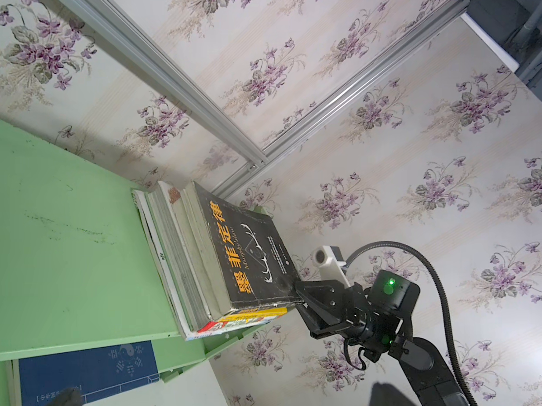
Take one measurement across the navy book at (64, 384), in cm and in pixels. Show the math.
Actual span ≈ 18.1 cm
Opposite edges: (9, 394), (157, 368)
Span in the image = √((157 − 9)² + (394 − 368)²) = 150 px
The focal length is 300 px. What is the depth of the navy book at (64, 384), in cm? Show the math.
Depth = focal length × actual span / span in the image = 300 × 18.1 / 150 = 36.2 cm
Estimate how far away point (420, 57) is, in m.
0.72
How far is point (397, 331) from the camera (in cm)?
48.1
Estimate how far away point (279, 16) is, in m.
0.52
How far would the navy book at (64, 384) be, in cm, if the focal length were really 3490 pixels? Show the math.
Depth = focal length × actual span / span in the image = 3490 × 18.1 / 150 = 421.1 cm
